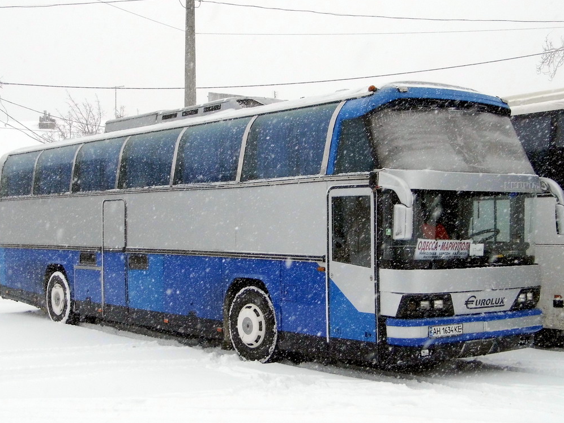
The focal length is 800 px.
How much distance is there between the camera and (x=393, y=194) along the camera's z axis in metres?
8.49

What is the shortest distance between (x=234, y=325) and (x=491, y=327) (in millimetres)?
3495

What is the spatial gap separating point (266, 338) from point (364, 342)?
73.7 inches

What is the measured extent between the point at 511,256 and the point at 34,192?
1025 cm

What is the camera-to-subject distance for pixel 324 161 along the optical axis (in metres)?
9.31

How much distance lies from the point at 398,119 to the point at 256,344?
3532 millimetres

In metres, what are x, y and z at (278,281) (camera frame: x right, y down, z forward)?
(-0.04, 0.88, 10.01)

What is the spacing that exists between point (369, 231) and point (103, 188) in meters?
6.59

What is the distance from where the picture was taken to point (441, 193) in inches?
340

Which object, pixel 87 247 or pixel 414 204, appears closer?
pixel 414 204

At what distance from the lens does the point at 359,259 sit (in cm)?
880

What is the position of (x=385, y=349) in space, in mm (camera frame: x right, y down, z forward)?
(1101, 1459, 8511)

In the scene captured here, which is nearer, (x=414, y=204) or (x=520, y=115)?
(x=414, y=204)

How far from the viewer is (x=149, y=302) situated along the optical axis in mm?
12665

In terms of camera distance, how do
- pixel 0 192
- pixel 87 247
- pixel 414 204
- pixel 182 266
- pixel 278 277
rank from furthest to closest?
pixel 0 192 > pixel 87 247 > pixel 182 266 > pixel 278 277 > pixel 414 204

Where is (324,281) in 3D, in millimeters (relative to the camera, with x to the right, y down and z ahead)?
(488, 813, 9275)

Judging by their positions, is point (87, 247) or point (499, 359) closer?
point (499, 359)

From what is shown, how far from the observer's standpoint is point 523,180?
368 inches

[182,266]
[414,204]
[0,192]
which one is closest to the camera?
[414,204]

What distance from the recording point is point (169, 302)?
40.0 ft

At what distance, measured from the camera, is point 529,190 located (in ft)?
30.9

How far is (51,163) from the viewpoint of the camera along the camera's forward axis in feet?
51.2

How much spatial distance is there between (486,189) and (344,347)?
235cm
